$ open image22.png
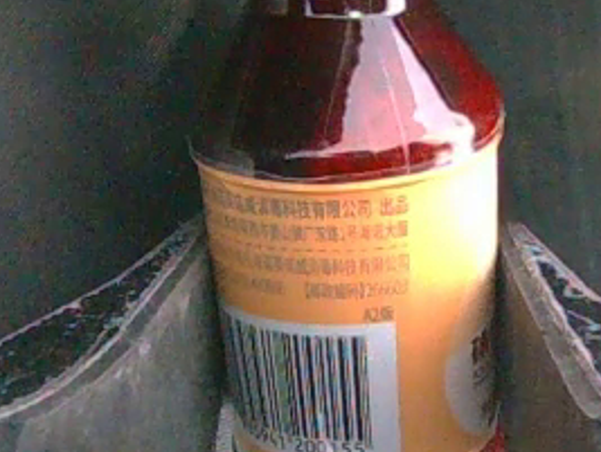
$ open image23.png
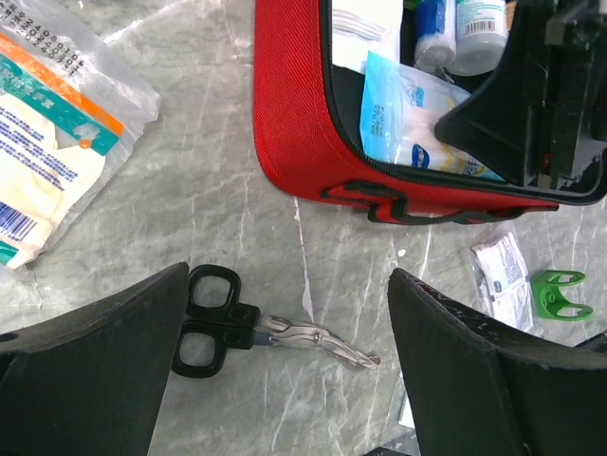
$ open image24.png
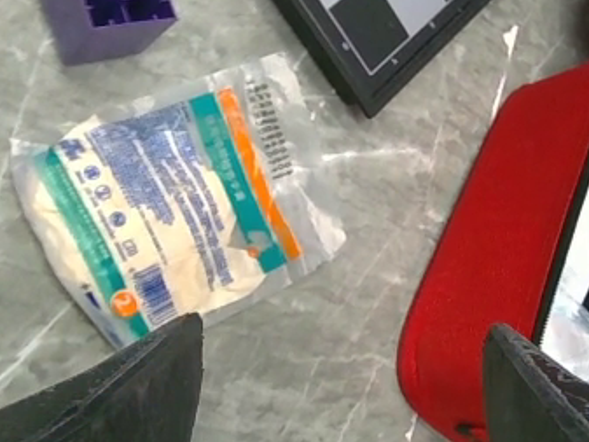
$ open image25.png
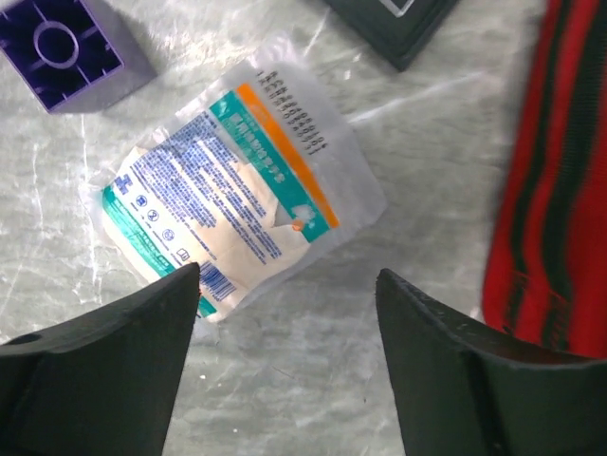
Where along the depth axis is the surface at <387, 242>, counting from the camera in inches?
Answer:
The photo places the surface at <387, 242> at a depth of 7.9 inches.
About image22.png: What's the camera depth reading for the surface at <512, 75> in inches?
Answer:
The estimated depth of the surface at <512, 75> from the camera is 5.8 inches.
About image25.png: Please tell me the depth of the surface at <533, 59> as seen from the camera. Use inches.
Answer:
The surface at <533, 59> has a depth from the camera of 7.0 inches.
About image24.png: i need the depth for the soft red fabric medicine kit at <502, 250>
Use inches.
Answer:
The soft red fabric medicine kit at <502, 250> lies at roughly 12.3 inches from the camera.
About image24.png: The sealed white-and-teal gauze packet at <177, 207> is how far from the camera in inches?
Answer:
The depth of the sealed white-and-teal gauze packet at <177, 207> is 11.0 inches.
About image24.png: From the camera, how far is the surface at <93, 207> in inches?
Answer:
The surface at <93, 207> is at a depth of 10.3 inches.
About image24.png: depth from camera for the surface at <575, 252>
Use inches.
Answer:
The surface at <575, 252> has a depth from the camera of 14.9 inches.
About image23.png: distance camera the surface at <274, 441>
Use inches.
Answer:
The camera is separated from the surface at <274, 441> by 8.9 inches.
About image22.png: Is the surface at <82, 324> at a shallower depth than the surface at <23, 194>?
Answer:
Yes
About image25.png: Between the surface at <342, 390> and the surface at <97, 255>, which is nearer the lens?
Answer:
Comparing the surface at <97, 255> and the surface at <342, 390>, the smaller distance from the camera belongs to the surface at <97, 255>.
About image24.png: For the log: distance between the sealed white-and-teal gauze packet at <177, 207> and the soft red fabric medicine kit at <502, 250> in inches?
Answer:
The soft red fabric medicine kit at <502, 250> lies at a distance from the sealed white-and-teal gauze packet at <177, 207> of about 5.8 inches.
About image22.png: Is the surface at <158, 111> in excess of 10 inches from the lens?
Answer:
No
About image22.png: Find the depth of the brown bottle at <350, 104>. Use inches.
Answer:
The range from the camera to the brown bottle at <350, 104> is 4.2 inches.
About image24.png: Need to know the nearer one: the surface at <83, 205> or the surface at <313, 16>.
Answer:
Comparing the surface at <83, 205> and the surface at <313, 16>, the smaller distance from the camera belongs to the surface at <83, 205>.
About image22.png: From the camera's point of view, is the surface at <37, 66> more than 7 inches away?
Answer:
No
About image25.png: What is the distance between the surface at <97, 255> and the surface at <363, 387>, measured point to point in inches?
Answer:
The distance separating the surface at <97, 255> and the surface at <363, 387> is roughly 6.7 inches.
